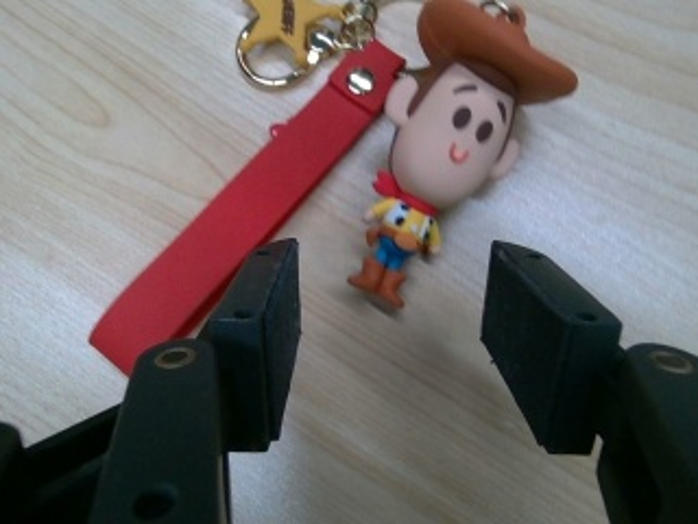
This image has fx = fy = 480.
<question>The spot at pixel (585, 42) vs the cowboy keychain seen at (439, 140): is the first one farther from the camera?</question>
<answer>yes</answer>
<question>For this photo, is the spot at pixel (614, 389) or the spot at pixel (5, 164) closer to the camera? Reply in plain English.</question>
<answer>Out of the spot at pixel (614, 389) and the spot at pixel (5, 164), closest to the camera is the spot at pixel (614, 389).</answer>
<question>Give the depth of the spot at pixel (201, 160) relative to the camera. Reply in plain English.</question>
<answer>The spot at pixel (201, 160) appears at a camera distance of 5.2 in.</answer>
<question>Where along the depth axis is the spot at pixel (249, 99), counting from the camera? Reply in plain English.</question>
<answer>Measured from the camera, the spot at pixel (249, 99) is 5.3 in away.</answer>
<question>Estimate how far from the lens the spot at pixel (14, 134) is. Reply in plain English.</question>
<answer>The spot at pixel (14, 134) lies at roughly 5.3 in from the camera.</answer>
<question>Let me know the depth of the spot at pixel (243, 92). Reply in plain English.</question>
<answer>The spot at pixel (243, 92) lies at roughly 5.3 in from the camera.</answer>
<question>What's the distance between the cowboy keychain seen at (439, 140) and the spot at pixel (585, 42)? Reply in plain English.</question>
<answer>The segment joining the cowboy keychain seen at (439, 140) and the spot at pixel (585, 42) has a length of 2.6 in.</answer>
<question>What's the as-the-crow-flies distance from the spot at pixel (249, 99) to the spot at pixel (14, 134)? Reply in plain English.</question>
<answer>The distance of the spot at pixel (249, 99) from the spot at pixel (14, 134) is about 2.7 in.</answer>
